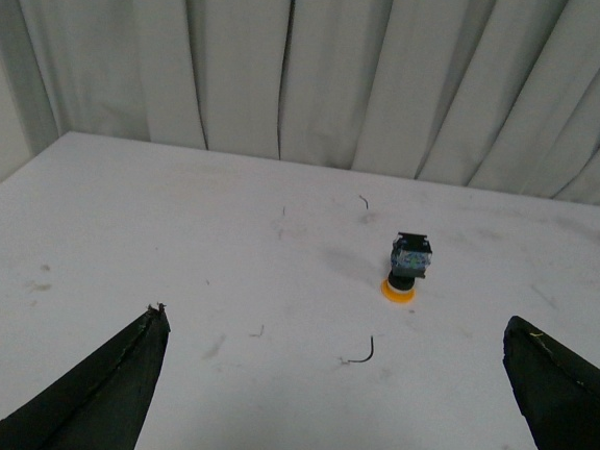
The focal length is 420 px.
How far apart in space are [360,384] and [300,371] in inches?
2.25

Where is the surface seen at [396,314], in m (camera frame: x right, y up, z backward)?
(0.106, -0.098, -0.459)

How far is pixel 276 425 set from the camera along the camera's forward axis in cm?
34.6

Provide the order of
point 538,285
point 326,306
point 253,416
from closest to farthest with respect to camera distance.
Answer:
point 253,416 < point 326,306 < point 538,285

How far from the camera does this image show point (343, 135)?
644 mm

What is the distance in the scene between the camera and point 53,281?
0.44 metres

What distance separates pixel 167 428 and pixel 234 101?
450 millimetres

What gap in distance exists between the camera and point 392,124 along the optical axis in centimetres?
61.1

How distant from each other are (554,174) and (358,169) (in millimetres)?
302

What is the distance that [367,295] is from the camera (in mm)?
477

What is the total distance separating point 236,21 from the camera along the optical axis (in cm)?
53.5

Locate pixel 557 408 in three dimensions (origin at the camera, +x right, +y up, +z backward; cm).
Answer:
(5.1, -3.6, -8.3)

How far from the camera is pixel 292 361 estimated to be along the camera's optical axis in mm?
396

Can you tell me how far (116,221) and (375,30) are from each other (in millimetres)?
414

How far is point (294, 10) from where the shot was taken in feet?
1.72

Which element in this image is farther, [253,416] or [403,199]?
[403,199]

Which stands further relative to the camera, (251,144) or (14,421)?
(251,144)

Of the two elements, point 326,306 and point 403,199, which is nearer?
point 326,306

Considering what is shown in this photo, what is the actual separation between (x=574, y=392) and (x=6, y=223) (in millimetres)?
602

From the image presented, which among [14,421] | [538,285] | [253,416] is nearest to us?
[14,421]

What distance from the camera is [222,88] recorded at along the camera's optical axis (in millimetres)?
604

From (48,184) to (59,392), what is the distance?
23.96 inches

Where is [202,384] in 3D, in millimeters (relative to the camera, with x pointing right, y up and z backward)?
(-87, -142, -368)
